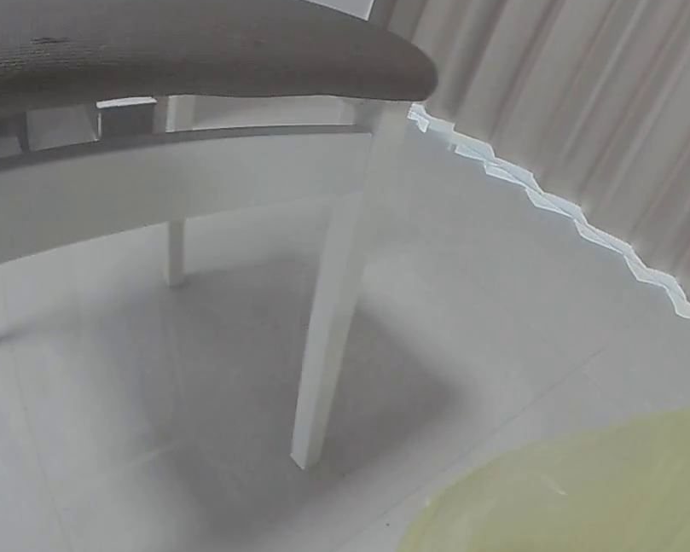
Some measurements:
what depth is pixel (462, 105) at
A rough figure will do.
approx. 1.65 m
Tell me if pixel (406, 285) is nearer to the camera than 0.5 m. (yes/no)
no
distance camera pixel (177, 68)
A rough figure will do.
approx. 0.17 m
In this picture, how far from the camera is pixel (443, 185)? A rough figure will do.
approx. 1.32 m
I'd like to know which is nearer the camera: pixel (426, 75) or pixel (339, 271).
pixel (426, 75)
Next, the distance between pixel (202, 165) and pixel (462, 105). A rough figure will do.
approx. 1.64 m
